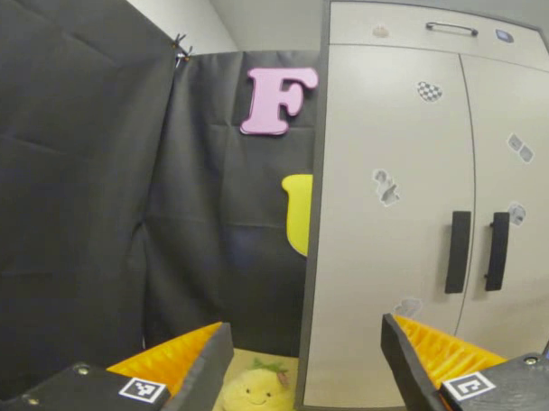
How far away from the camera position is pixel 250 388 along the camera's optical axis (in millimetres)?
553

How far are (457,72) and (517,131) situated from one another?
181mm

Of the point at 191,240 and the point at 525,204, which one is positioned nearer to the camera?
the point at 525,204

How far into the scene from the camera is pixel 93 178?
2.630ft

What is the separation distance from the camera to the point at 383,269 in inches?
17.48

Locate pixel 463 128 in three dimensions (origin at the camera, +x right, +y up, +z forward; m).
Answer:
(0.332, 0.149, 0.412)

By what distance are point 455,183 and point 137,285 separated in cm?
105.3

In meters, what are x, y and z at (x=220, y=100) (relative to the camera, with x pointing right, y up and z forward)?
(-0.227, 0.479, 1.089)

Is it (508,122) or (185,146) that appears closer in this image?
(508,122)

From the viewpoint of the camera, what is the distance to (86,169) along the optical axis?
30.33 inches

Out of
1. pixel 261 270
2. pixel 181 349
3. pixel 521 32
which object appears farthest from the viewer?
pixel 261 270

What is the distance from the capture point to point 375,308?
1.468ft

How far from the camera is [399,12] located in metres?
0.428

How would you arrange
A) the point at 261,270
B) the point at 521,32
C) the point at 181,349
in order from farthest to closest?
the point at 261,270 > the point at 521,32 > the point at 181,349

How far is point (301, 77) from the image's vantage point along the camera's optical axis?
1042 millimetres

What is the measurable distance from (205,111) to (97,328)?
1.016 meters

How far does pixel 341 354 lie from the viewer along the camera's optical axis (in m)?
0.459

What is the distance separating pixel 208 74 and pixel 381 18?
0.875m

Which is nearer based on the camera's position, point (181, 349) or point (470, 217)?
point (181, 349)

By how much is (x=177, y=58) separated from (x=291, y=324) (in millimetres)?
1389

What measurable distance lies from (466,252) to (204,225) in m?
0.845

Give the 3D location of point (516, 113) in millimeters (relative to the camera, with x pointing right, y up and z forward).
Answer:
(472, 195, 390)

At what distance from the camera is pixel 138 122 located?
983mm
